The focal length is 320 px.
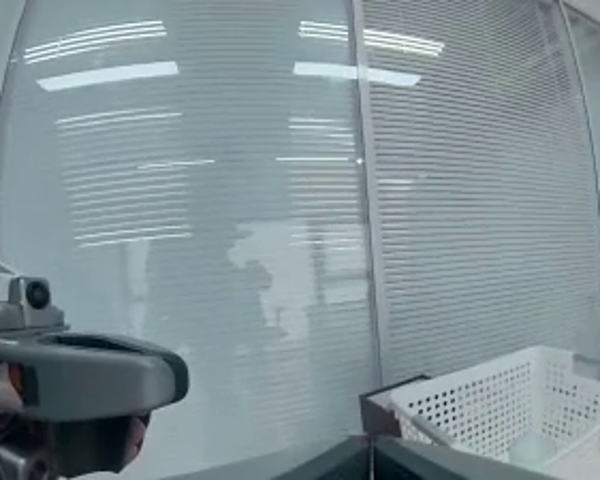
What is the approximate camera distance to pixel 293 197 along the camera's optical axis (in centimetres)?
91.0

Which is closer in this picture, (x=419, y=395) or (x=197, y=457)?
(x=419, y=395)

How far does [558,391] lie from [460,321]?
0.510 meters

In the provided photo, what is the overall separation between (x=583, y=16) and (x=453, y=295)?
5.735 feet

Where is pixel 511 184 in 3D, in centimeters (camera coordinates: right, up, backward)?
(74.2, 22.3, -100.0)

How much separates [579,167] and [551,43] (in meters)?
0.614

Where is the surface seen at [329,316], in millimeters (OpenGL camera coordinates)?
(80, -215, -891)

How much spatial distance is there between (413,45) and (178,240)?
0.965 metres

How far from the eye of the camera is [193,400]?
0.829m

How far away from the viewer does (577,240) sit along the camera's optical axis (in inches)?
40.28

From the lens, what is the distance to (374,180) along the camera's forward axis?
92.0 cm

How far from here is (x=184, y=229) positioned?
872mm

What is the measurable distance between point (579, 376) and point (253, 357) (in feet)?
2.545

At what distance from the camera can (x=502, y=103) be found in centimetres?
103.0

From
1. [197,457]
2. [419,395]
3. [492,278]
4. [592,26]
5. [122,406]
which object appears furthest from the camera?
[592,26]

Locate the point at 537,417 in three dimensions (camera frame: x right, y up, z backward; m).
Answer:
(0.450, -0.343, -0.456)

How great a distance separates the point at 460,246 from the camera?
0.955 metres

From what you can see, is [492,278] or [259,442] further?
[492,278]

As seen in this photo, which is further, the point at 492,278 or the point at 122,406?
the point at 492,278

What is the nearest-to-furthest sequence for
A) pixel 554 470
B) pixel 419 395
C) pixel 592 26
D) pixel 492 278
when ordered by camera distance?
pixel 554 470, pixel 419 395, pixel 492 278, pixel 592 26

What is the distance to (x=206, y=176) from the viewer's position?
2.919 feet

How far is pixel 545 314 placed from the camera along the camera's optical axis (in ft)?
3.201

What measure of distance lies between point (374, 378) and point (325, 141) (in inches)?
28.16
